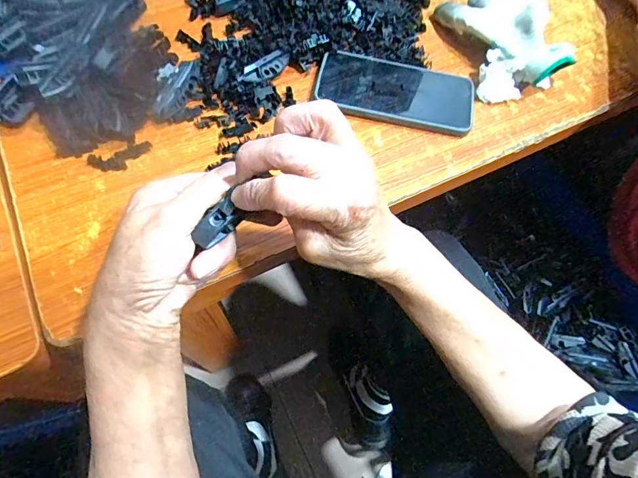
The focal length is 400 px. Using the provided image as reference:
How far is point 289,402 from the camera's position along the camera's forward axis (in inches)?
33.86

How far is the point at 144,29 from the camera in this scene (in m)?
0.441

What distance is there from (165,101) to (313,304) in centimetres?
59.5

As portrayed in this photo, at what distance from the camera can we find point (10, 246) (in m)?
0.336

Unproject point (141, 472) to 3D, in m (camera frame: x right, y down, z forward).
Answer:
(-0.110, 0.145, 0.248)

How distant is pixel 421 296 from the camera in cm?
29.1

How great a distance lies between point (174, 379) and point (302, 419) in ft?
2.138

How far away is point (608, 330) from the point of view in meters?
0.718

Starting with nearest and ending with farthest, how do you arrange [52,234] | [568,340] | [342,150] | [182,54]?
[342,150] → [52,234] → [182,54] → [568,340]

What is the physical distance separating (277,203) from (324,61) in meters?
0.273

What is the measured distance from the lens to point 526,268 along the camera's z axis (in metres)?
0.740

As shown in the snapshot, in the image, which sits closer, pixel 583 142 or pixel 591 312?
pixel 583 142

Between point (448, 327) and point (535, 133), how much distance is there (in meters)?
0.251

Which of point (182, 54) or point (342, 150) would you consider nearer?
point (342, 150)

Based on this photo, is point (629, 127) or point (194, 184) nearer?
point (194, 184)

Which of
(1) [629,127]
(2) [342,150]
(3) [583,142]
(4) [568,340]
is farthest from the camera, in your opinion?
(4) [568,340]

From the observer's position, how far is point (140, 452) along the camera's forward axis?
0.249m

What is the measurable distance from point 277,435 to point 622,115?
817 millimetres

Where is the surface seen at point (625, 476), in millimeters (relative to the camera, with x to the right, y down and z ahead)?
(186, 144, 242)

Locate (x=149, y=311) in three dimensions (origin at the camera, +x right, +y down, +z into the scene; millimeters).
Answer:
(-107, 46, 252)

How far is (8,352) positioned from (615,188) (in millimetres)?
775

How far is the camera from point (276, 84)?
0.423 meters

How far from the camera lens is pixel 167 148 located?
0.387 metres
